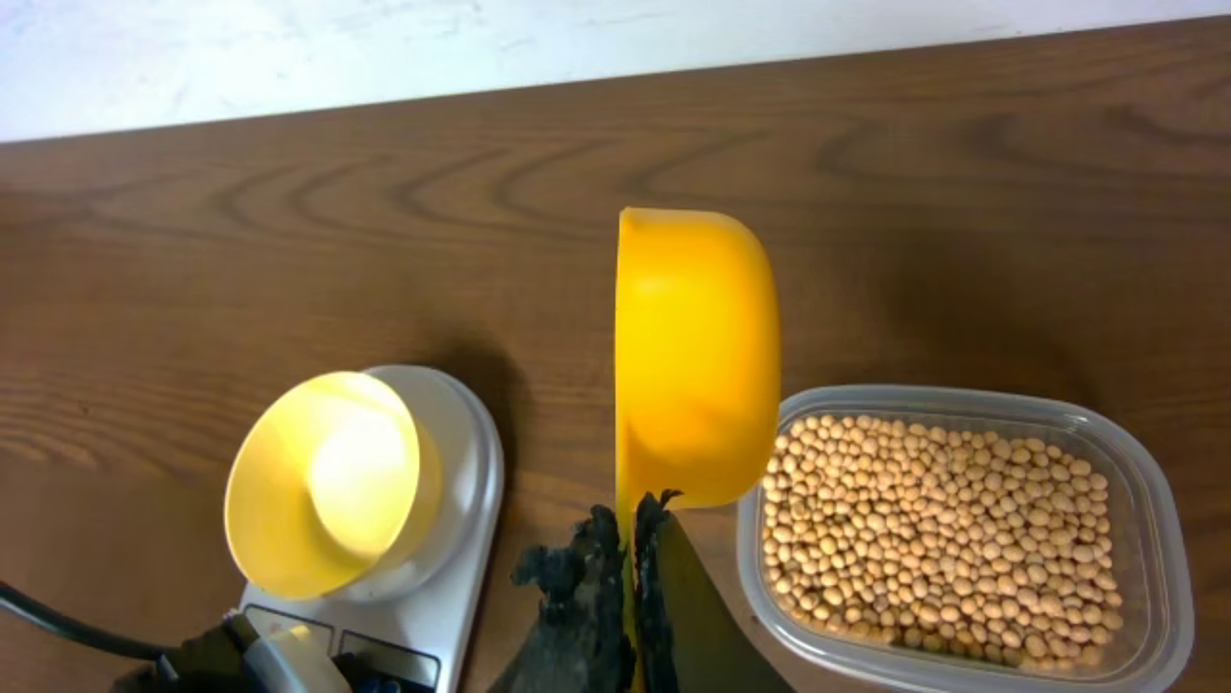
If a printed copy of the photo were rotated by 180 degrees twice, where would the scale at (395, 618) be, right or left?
left
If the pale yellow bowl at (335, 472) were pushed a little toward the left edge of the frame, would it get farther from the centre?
yes
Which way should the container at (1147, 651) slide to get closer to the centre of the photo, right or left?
left
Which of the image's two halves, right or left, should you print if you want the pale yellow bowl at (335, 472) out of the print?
right
